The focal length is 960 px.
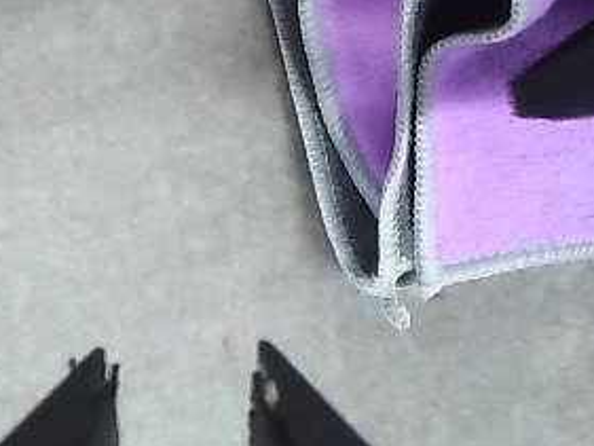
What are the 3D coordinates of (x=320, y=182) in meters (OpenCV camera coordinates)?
(0.007, -0.012, 0.279)

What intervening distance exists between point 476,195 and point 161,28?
102 mm

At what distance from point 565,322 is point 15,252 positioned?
18.0cm

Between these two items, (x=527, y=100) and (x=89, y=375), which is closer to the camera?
(x=89, y=375)

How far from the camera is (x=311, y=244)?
11.25 inches

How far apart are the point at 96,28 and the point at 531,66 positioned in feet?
0.37

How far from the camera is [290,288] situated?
0.28 meters

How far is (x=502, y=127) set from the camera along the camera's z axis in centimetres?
28.1

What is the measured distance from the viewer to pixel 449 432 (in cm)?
31.1

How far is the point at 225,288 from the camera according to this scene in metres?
0.27

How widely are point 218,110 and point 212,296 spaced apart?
0.05 meters

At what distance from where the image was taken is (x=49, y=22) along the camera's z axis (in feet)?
0.81

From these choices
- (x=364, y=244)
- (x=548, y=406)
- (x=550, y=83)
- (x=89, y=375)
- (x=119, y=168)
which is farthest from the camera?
(x=548, y=406)

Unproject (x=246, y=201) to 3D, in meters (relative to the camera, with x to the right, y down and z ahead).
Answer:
(-0.014, -0.006, 0.275)

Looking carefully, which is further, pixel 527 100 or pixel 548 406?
pixel 548 406

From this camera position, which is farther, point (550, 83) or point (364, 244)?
point (364, 244)

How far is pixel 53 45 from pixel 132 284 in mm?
69

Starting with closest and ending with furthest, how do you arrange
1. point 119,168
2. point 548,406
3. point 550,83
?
point 550,83
point 119,168
point 548,406

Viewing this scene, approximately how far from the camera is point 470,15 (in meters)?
0.25

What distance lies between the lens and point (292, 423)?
0.355 ft

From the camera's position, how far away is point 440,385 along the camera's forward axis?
309mm

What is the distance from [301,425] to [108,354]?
16.1cm

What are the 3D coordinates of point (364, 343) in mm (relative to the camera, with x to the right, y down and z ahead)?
(20, 36, 296)
